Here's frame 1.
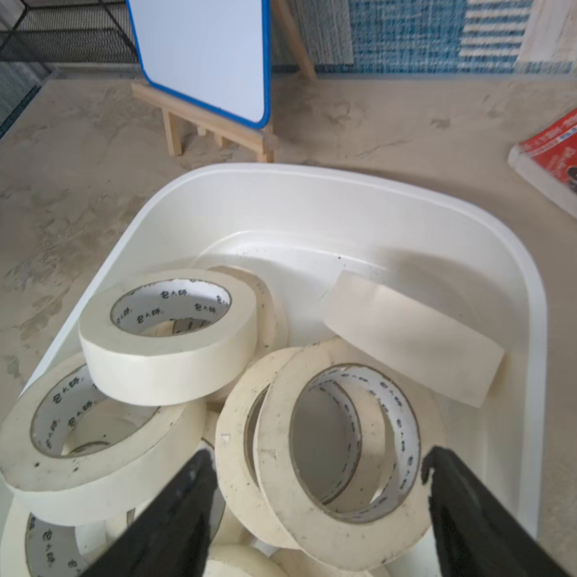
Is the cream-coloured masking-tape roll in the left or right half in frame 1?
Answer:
right
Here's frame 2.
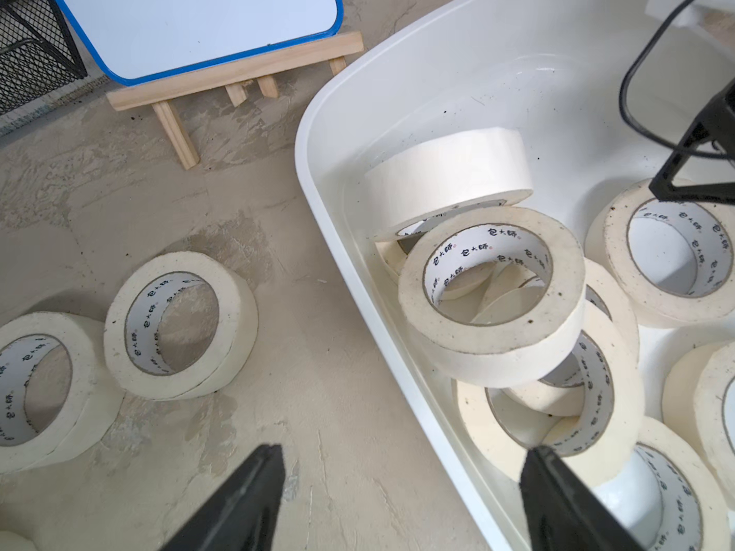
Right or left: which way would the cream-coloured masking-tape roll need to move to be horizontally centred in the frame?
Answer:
right
